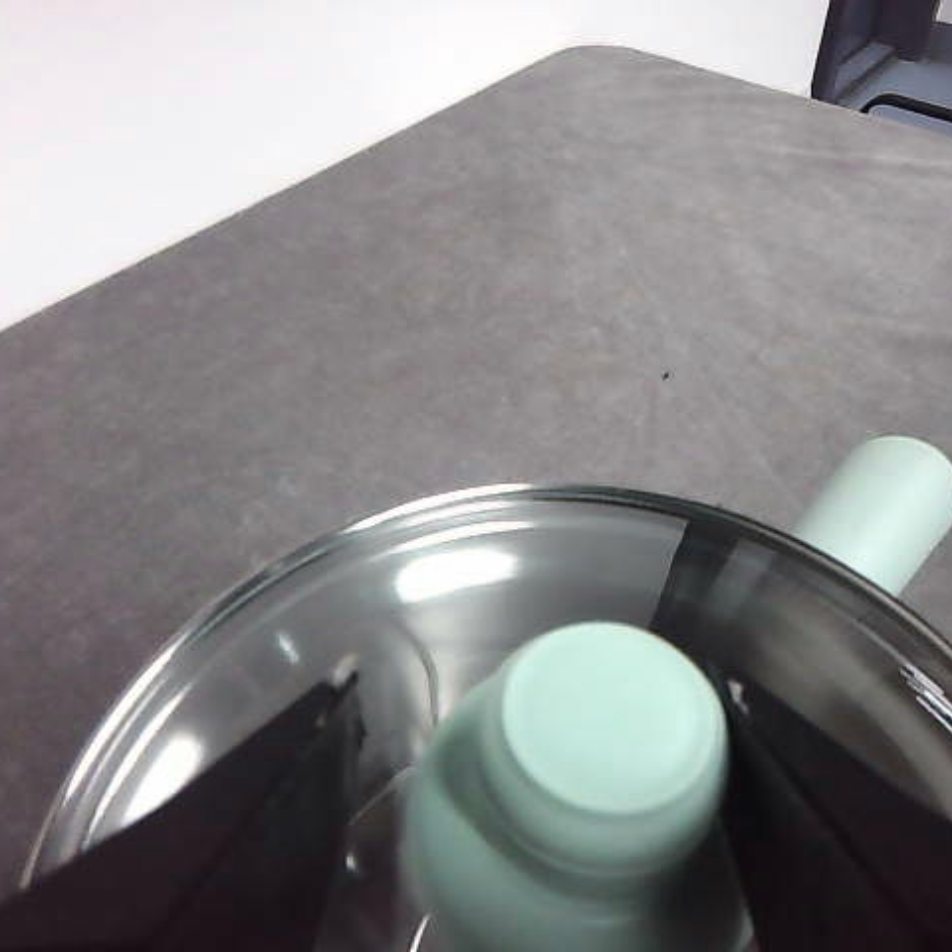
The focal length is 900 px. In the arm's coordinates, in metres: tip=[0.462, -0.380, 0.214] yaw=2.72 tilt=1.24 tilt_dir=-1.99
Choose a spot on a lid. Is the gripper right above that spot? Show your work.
Lid: at (419, 595)
Spot straight below the gripper: (539, 693)
Offset right in the image: about -0.024 m
Offset up in the image: about 0.049 m
Image right, in the arm's axes = (cos(yaw), sin(yaw)) = (cos(2.72), sin(2.72)) = (-0.912, 0.409)
Image up, in the arm's axes = (-sin(yaw), cos(yaw)) = (-0.409, -0.912)
Move = offset right * image right + offset up * image up = -0.024 * (-0.912, 0.409) + 0.049 * (-0.409, -0.912) = (0.002, -0.055) m
Goal = tip + move = (0.462, -0.380) + (0.002, -0.055) = (0.464, -0.435) m
Distance to move = sqrt(0.002^2 + (-0.055)^2) = 0.055 m
Lined up (within 0.02 m)? 0.055 >= 0.02, so no
